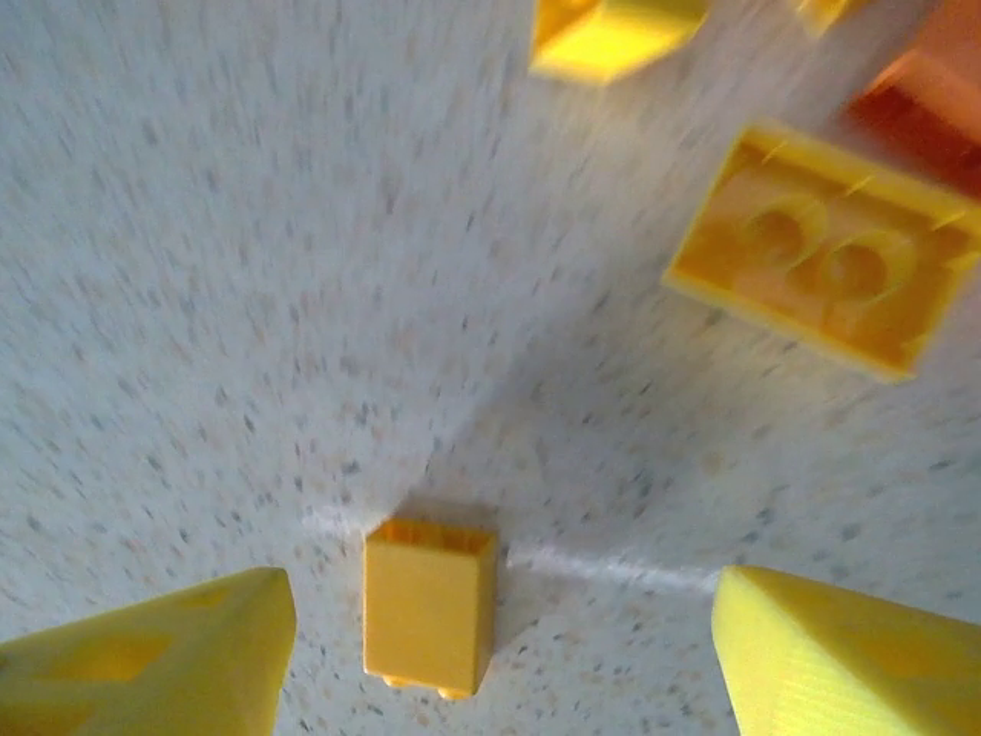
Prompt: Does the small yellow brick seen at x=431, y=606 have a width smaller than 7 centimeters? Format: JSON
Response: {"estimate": true}

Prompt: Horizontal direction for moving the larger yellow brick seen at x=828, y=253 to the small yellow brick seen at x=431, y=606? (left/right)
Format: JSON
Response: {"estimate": "left"}

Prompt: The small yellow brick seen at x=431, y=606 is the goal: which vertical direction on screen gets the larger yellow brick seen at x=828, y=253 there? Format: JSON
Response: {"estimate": "down"}

